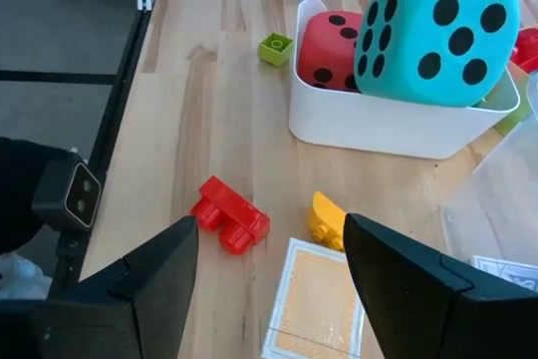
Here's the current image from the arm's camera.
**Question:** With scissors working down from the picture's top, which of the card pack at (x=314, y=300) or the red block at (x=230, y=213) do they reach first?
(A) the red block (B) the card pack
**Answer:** A

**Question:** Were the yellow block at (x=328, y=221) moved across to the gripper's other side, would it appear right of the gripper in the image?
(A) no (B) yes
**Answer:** A

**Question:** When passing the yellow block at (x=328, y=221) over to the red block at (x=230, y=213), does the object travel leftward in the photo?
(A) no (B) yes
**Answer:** B

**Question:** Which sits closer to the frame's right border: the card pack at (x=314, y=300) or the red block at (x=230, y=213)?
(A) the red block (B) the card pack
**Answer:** B

